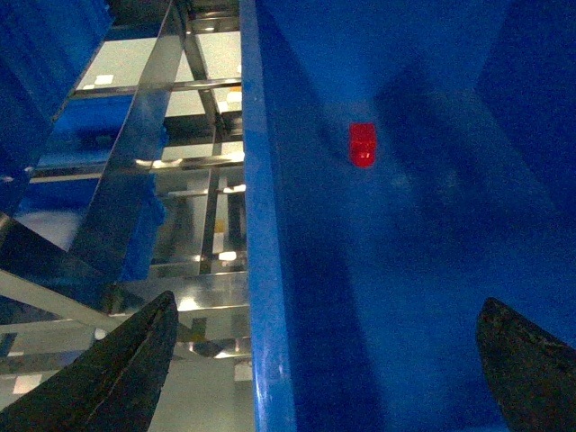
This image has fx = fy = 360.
How distant is the surface at x=421, y=372 from the surface at x=388, y=318?
approximately 5.5 centimetres

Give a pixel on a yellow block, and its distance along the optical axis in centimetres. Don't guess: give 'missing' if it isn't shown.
missing

Say the depth of the surface at x=460, y=215.
approximately 41.8 centimetres

Give a pixel on a crate, and its distance along the optical axis in centimetres. Don't guess: give 'missing' if it isn't shown.
x=270, y=270, 19.3 centimetres

